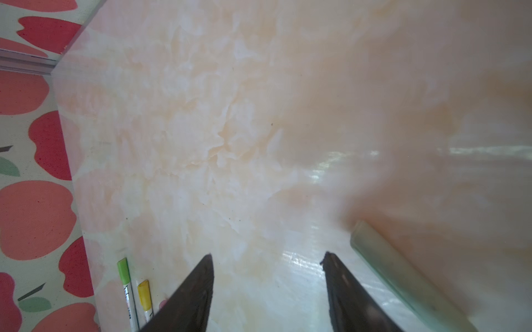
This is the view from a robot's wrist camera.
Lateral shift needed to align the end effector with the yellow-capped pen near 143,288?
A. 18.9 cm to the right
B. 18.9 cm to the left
B
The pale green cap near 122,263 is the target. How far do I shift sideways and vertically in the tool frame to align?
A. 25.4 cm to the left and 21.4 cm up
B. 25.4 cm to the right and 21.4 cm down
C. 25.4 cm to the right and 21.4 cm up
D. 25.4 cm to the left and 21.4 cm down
D
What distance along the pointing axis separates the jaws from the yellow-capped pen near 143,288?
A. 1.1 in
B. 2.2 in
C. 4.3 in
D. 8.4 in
C
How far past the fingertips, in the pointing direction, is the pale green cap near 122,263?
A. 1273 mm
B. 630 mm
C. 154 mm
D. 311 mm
C
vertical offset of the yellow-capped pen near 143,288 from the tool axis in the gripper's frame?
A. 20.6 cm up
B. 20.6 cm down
B
